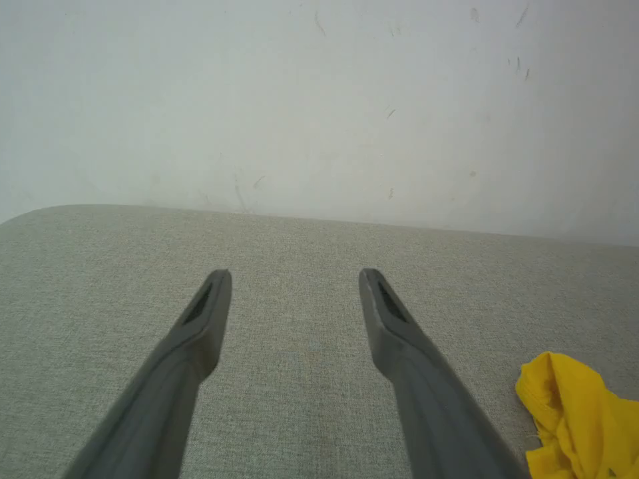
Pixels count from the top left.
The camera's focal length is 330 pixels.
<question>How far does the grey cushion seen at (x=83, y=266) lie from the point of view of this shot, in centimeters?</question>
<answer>31.6 centimeters from the camera.</answer>
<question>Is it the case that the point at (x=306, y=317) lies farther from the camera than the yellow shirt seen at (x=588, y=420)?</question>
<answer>Yes.</answer>
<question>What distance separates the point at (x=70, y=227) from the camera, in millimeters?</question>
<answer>That's 386 millimeters.</answer>
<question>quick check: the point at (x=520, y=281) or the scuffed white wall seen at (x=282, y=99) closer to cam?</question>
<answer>The point at (x=520, y=281) is nearer the lens.</answer>
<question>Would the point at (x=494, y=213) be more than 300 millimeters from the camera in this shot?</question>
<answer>Yes.</answer>
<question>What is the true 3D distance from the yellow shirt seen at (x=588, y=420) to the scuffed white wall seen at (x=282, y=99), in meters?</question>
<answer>0.478 meters</answer>
